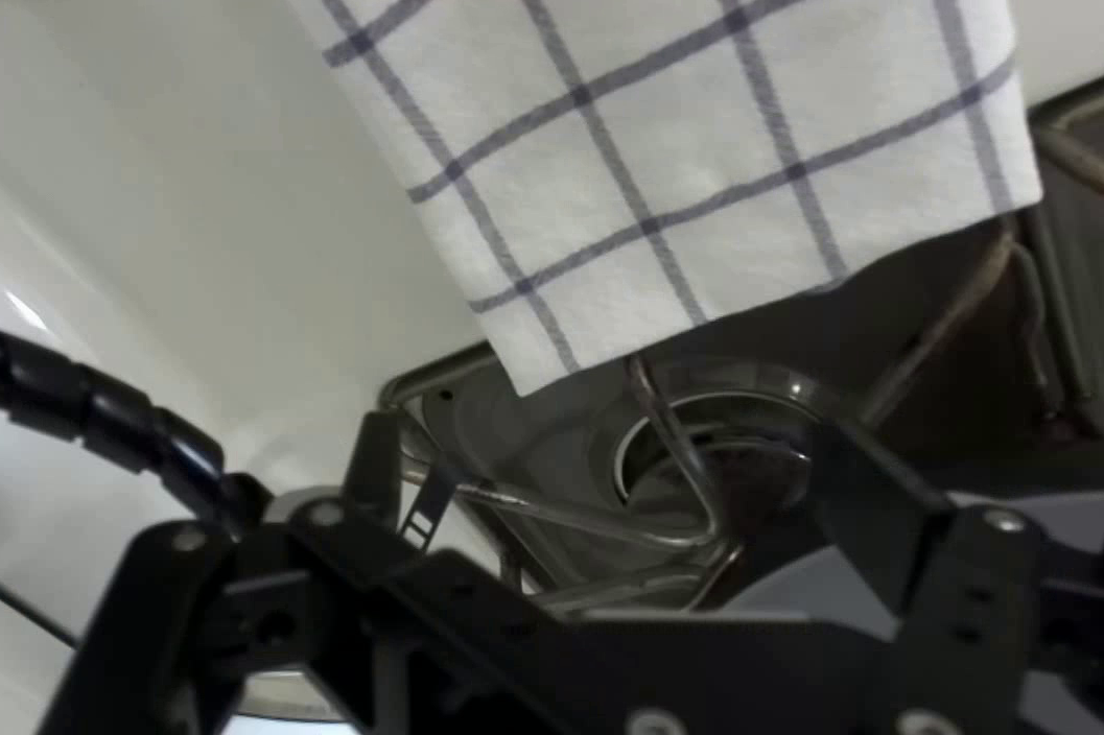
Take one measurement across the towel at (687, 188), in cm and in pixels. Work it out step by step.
Real size ≈ 15.4 cm
Edge pixels: (404, 188), (1041, 188)
Size in pixels = 1041 - 404 = 637 px
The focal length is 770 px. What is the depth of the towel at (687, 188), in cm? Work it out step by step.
Depth = focal length · real size / size in pixels = 770 · 15.4 / 637 = 18.6 cm
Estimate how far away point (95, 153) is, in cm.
25.4
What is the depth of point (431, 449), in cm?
30.5
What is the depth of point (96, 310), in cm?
29.2
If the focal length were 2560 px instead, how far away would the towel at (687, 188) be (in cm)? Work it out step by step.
Depth = focal length · real size / size in pixels = 2560 · 15.4 / 637 = 61.9 cm
